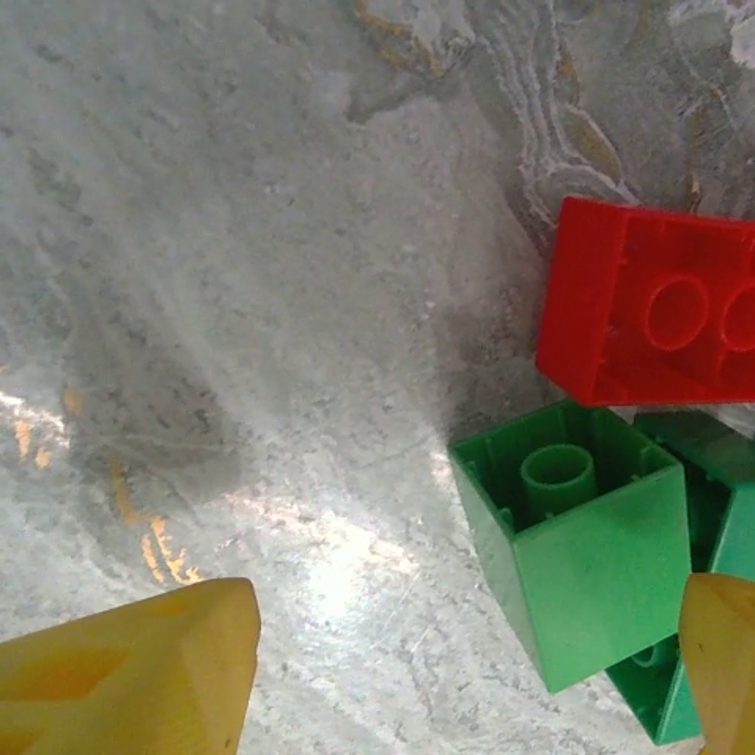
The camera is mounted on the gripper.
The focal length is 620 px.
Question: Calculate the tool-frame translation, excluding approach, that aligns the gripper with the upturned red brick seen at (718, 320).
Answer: right: 4 cm and up: 4 cm

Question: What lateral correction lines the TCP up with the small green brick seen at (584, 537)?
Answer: right: 2 cm

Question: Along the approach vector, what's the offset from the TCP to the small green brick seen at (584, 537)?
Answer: approximately 1 cm

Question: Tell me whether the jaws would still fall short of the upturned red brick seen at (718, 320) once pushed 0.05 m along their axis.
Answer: no

